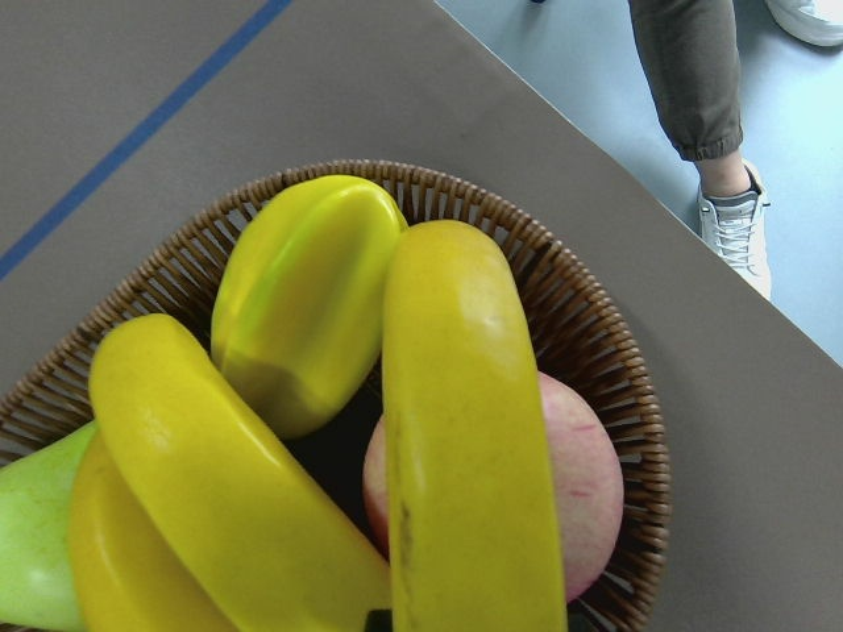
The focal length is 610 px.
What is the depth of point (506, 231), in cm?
24.0
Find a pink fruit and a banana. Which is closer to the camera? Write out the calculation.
Pink fruit: pixel (584, 460), depth ≈ 17.8 cm
Banana: pixel (476, 556), depth ≈ 12.8 cm
Comparison: 12.8 < 17.8
Closer: banana
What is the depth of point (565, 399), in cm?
19.1
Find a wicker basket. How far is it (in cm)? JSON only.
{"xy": [586, 348], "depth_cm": 23.1}
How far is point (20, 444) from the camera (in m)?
0.259
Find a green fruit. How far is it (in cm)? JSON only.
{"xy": [36, 483], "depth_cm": 21.9}
